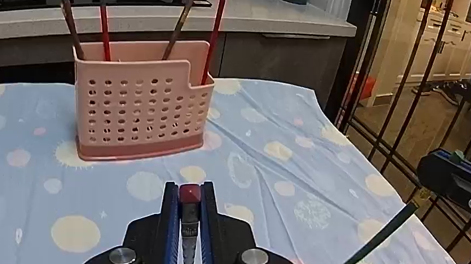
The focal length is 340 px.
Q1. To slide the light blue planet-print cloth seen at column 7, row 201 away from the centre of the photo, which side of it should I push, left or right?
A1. Right.

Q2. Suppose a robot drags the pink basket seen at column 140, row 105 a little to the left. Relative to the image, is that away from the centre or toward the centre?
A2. Away from the centre.

